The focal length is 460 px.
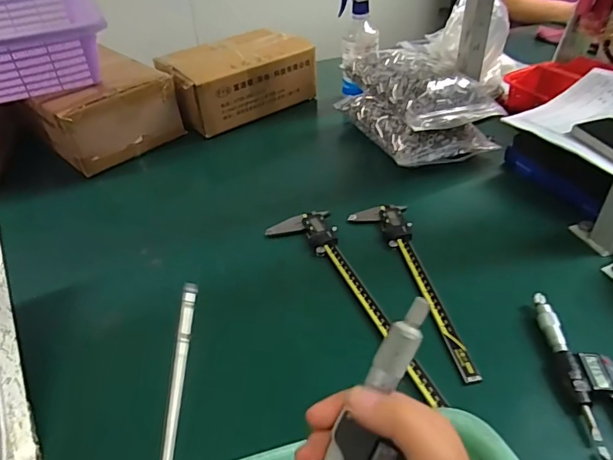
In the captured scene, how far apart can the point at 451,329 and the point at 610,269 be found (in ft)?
0.732

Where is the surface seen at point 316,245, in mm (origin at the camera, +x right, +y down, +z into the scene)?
(13, 20, 597)

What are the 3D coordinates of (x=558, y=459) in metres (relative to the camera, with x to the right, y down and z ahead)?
(0.207, 0.189, 0.379)

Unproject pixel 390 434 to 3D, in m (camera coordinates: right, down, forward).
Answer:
(0.039, 0.096, 0.215)

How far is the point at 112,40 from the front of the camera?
2.150 meters

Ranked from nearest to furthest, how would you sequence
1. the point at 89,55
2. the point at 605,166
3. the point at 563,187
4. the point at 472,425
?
the point at 472,425 → the point at 605,166 → the point at 563,187 → the point at 89,55

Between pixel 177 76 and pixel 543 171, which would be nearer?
pixel 543 171

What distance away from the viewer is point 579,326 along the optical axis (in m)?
0.495

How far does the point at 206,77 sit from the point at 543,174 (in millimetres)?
573

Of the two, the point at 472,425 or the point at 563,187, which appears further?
the point at 563,187

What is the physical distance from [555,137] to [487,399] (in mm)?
388

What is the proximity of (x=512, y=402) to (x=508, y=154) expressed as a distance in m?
0.426

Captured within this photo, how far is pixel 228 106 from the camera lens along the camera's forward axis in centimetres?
85.3

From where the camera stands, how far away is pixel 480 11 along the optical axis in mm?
688

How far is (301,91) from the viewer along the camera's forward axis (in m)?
0.945

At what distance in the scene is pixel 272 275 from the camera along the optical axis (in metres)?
0.567

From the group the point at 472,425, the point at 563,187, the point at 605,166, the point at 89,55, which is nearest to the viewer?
the point at 472,425

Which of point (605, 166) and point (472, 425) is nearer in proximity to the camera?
point (472, 425)

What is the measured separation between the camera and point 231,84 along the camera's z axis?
832 mm

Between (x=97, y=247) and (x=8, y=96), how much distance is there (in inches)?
12.22

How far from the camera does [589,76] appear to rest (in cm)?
72.0

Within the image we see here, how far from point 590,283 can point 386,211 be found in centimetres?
25.5

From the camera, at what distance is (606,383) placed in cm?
39.9
